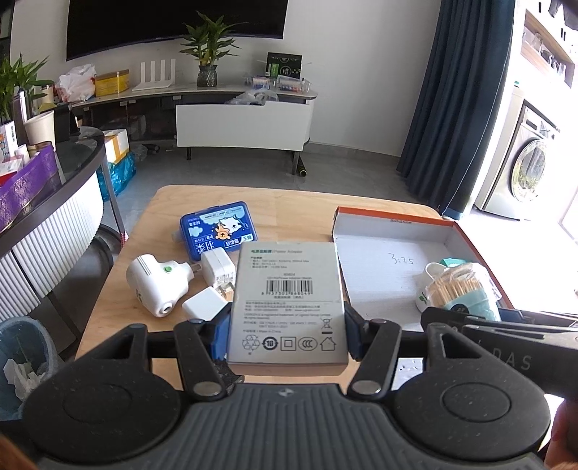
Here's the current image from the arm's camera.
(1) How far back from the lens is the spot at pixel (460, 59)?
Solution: 34.6 in
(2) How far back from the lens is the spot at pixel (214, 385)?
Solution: 2.4 in
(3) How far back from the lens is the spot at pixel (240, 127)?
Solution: 42.4 in
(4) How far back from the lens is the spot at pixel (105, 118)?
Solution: 41.5 in
